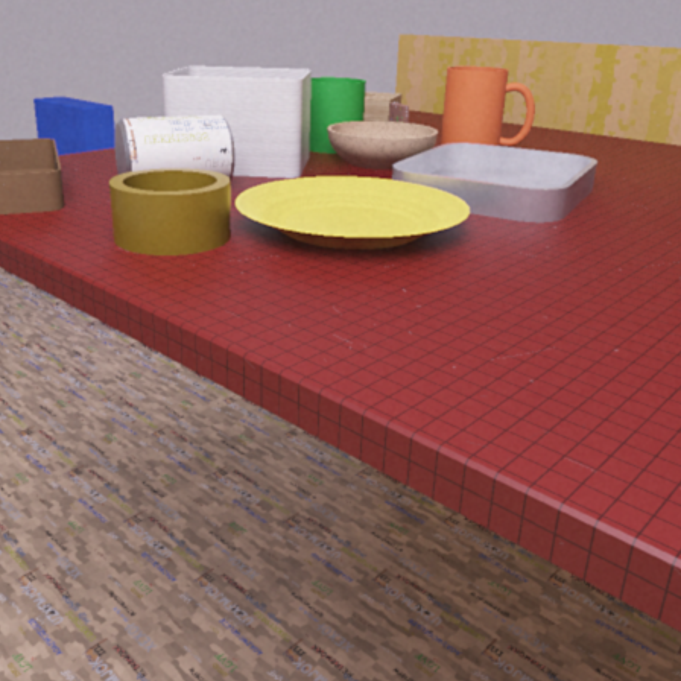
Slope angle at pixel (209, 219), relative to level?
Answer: 90 deg
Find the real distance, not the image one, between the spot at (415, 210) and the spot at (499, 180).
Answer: 7in
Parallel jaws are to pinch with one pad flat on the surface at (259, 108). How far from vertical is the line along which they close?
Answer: 90 deg
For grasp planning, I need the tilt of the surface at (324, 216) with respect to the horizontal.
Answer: 0 deg
